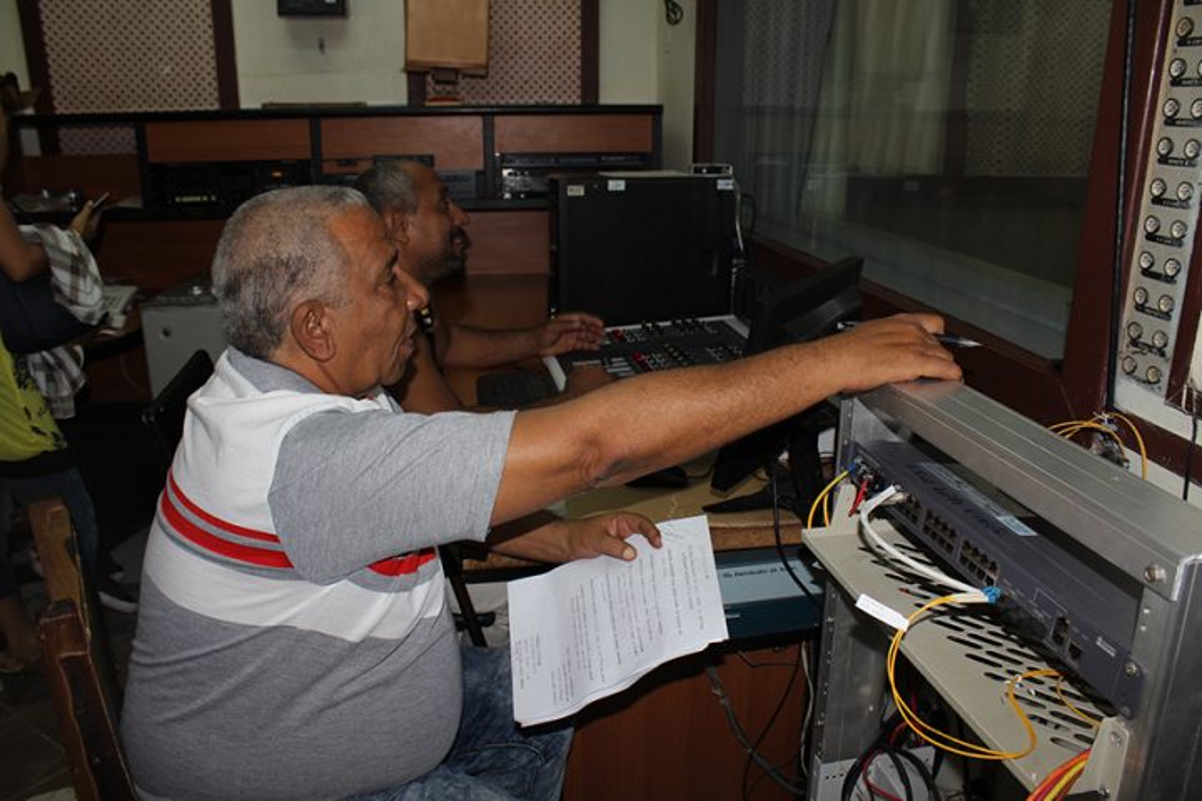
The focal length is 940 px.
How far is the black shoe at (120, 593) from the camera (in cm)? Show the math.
Edge pixels: (98, 595), (136, 595)
Actual span parallel to the image plane ≈ 10.9 cm
Span in the image = 136 - 98 = 38 px
Distance from the camera = focal length * actual span / span in the image = 940 * 10.9 / 38 = 269.6 cm
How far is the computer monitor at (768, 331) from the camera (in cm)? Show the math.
Edge pixels: (846, 256), (793, 486)
Actual span parallel to the image plane ≈ 33.5 cm
Span in the image = sqrt((846 - 793)^2 + (486 - 256)^2) = 236 px
Distance from the camera = focal length * actual span / span in the image = 940 * 33.5 / 236 = 133.4 cm
